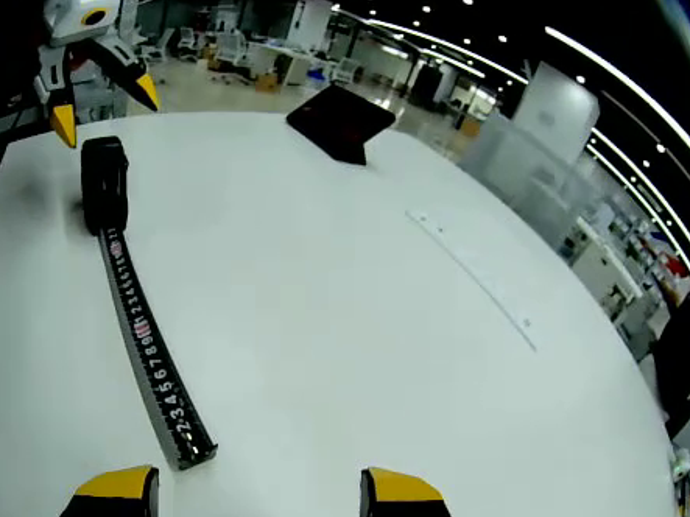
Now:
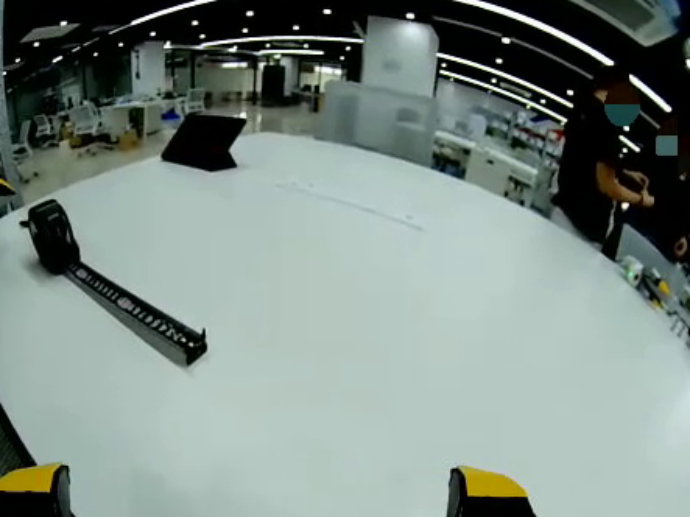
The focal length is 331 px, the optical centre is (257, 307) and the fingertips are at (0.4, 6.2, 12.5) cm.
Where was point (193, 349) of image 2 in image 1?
[196, 455]
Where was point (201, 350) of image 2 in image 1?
[205, 458]
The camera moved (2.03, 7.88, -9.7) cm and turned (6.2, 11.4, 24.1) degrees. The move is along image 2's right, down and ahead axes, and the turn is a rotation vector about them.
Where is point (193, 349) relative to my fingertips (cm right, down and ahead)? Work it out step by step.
Match in image 1: (196, 455)
Lens distortion: small
With the camera's turn undone = (196, 455) rotated by (-6.2, -11.4, -24.1) degrees = (203, 535)
Shift in y = 535 - 349 = 186 px
Pixels from centre = 535 - 307 = 228 px
Depth = (focal length × move down - pixels from centre × move ahead) / shift = (331 × 7.88 - 228 × (-9.7)) / 186 = (2608.28 - (-2211.6)) / 186 = 4819.88 / 186 = 25.9 cm
Right of the camera = (x - centre x) × depth / focal length = (193 - 257) × 25.9 / 331 = -5.0 cm
Down from the camera = (y - centre y) × depth / focal length = (349 - 307) × 25.9 / 331 = 3.3 cm
From the fingertips = (right, down, depth) - fingertips = (-5.0, 3.3, 25.9) - (0.4, 6.2, 12.5) = (-5.4, -2.9, 13.4) cm
Between the fingers? no
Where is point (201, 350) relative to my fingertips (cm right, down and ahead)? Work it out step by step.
Match in image 1: (205, 458)
Lens distortion: small
With the camera's turn undone = (205, 458) rotated by (-6.2, -11.4, -24.1) degrees = (213, 532)
Shift in y = 532 - 350 = 182 px
Pixels from centre = 532 - 307 = 225 px
Depth = (focal length × move down - pixels from centre × move ahead) / shift = (331 × 7.88 - 225 × (-9.7)) / 182 = (2608.28 - (-2182.5)) / 182 = 4790.78 / 182 = 26.3 cm
Right of the camera = (x - centre x) × depth / focal length = (201 - 257) × 26.3 / 331 = -4.4 cm
Down from the camera = (y - centre y) × depth / focal length = (350 - 307) × 26.3 / 331 = 3.4 cm
From the fingertips = (right, down, depth) - fingertips = (-4.4, 3.4, 26.3) - (0.4, 6.2, 12.5) = (-4.8, -2.8, 13.8) cm
Between the fingers? no
